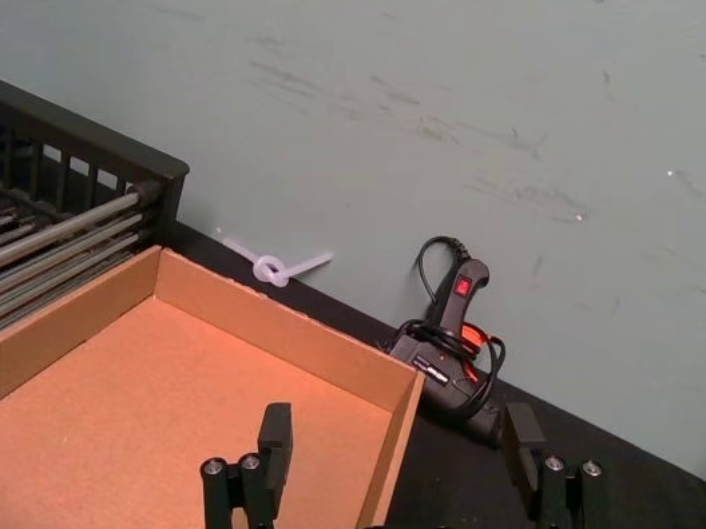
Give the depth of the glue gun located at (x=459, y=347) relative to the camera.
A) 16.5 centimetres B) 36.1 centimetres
B
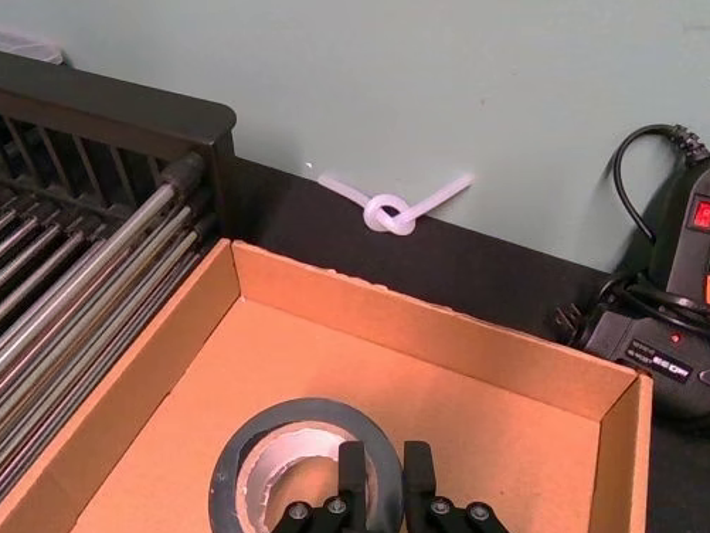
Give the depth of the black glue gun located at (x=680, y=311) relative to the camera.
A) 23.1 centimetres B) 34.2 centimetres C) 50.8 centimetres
A
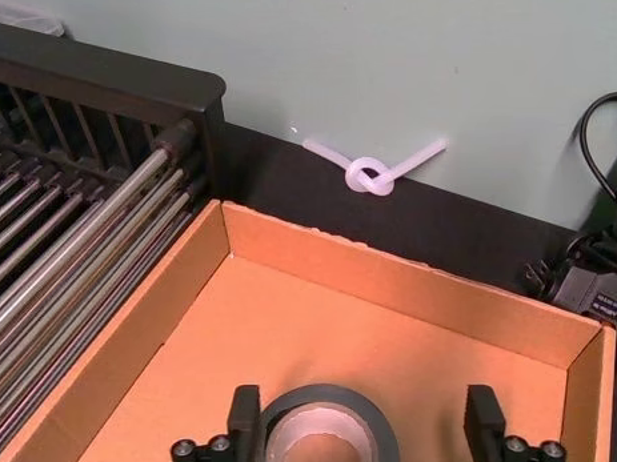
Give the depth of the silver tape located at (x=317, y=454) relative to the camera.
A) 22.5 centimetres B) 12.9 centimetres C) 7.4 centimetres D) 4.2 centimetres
A
